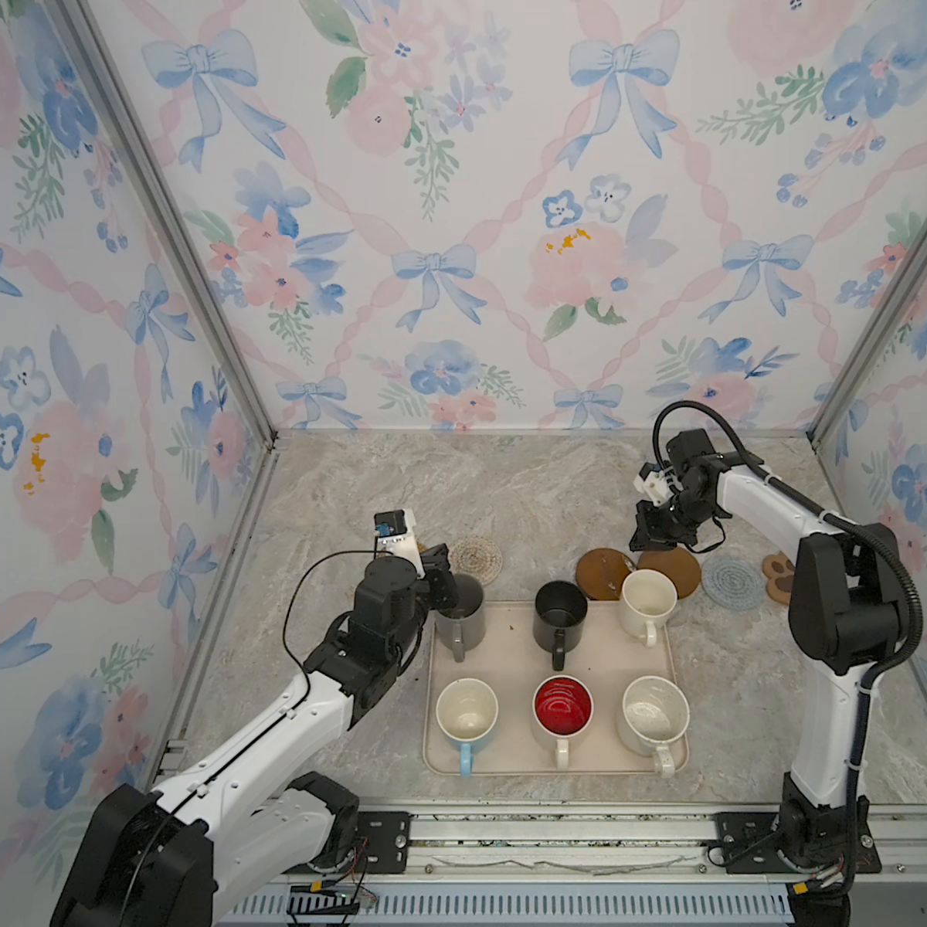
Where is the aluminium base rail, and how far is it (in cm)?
(494, 867), 74.4 cm
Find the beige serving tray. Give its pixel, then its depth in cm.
(608, 658), 91.8 cm
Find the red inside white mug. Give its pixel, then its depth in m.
(563, 704), 0.854 m
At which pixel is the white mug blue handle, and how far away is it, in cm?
(466, 711), 84.4 cm
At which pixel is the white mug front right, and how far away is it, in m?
(654, 711), 0.853 m
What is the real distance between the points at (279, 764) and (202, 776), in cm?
6.1
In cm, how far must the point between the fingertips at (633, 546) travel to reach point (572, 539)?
12.3
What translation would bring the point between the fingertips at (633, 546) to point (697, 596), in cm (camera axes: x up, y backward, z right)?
-8.7, -0.5, 11.3
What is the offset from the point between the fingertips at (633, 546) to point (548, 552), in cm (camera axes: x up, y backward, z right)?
-1.7, -6.0, -14.1
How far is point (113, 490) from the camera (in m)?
0.782
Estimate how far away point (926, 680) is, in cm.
94.5
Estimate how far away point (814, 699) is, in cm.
62.0
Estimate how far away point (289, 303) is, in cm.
103.2
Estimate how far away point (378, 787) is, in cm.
80.3
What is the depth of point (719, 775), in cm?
81.1
